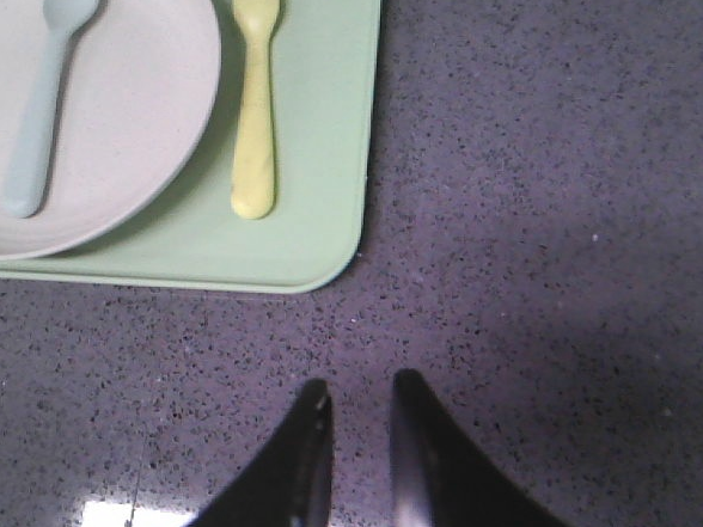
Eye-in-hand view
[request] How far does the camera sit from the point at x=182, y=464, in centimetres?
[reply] 27.5
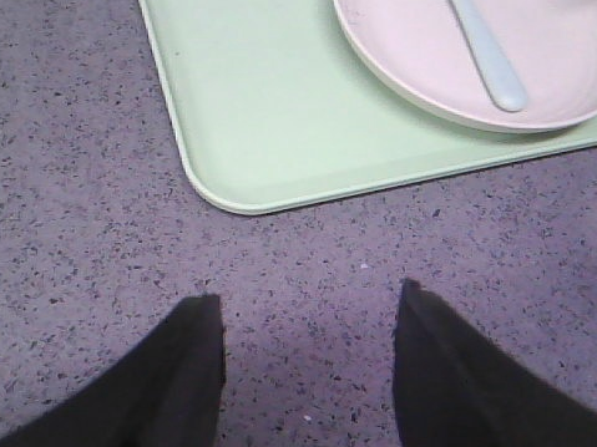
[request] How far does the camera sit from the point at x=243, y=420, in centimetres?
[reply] 26.6
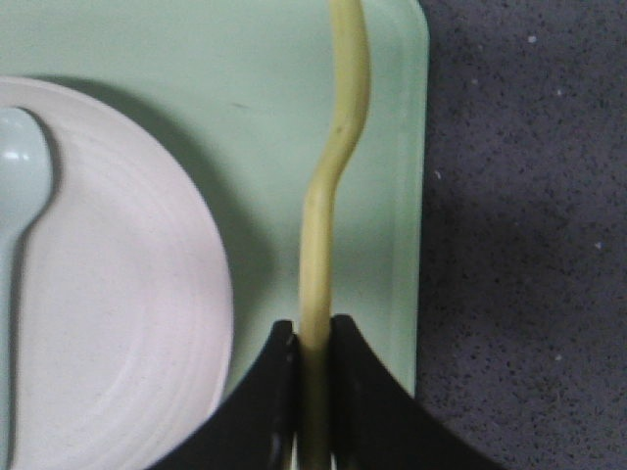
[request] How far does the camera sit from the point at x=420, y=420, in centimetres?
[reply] 7.2
